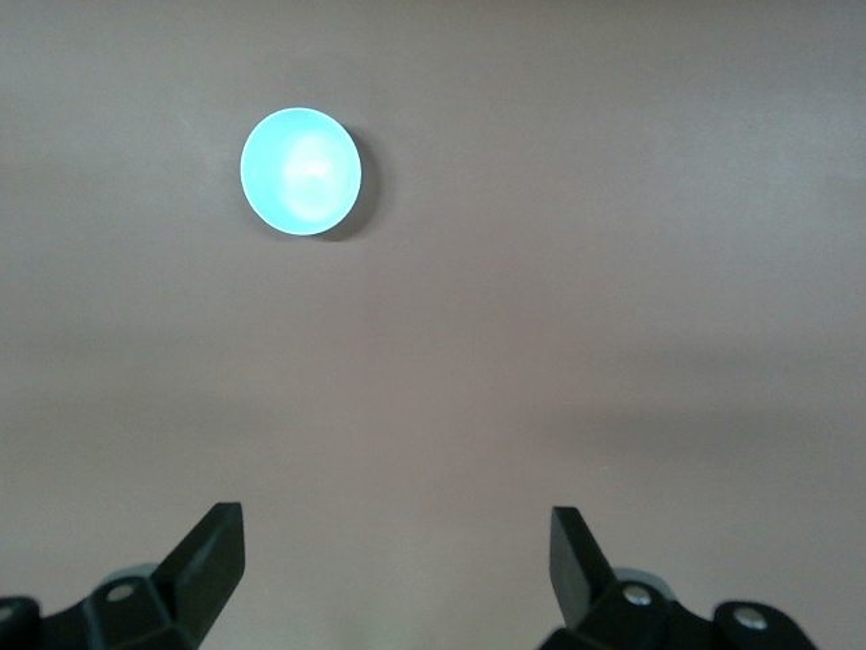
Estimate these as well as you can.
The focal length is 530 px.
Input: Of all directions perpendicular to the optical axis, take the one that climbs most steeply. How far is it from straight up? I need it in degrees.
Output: 79°
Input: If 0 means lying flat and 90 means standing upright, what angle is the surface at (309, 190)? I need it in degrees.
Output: 0°
